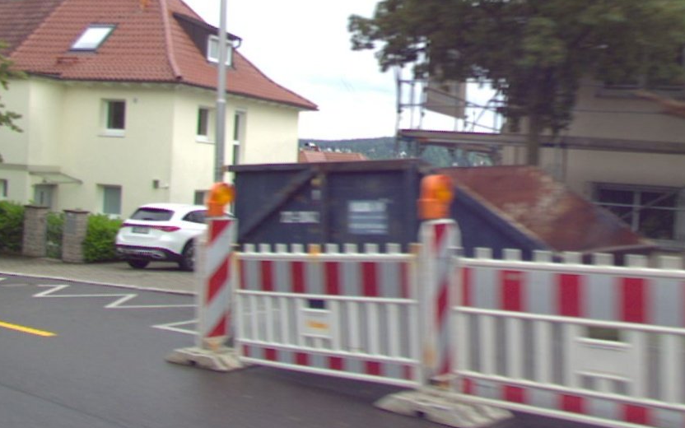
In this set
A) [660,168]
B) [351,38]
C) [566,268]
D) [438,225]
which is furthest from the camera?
[660,168]

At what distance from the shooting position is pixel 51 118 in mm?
28029

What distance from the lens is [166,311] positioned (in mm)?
10938

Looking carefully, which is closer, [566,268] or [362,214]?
[566,268]

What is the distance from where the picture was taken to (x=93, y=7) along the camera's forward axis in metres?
31.6

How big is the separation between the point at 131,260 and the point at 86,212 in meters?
7.55

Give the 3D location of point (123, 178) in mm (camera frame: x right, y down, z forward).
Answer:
(-6909, -1146, 27508)

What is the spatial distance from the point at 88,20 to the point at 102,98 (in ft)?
15.7

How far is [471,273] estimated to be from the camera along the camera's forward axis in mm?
5096

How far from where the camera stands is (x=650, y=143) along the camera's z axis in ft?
43.6

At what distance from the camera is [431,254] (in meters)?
5.41

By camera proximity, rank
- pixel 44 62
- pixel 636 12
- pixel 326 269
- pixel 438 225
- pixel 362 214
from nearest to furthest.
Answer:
pixel 438 225 < pixel 326 269 < pixel 362 214 < pixel 636 12 < pixel 44 62

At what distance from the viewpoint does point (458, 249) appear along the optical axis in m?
5.44

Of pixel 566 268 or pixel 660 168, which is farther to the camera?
pixel 660 168

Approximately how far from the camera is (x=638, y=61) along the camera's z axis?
10.7m

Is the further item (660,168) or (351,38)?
(660,168)

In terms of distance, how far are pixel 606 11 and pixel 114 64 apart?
2293cm

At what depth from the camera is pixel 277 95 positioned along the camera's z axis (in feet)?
104

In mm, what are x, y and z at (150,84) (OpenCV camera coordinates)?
(-5933, -3972, 26575)

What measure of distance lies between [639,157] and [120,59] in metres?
19.3

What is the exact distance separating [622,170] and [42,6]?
25242 millimetres

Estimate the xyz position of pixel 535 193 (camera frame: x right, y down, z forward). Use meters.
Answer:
(1.93, -0.19, 8.05)

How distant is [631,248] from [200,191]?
870 inches
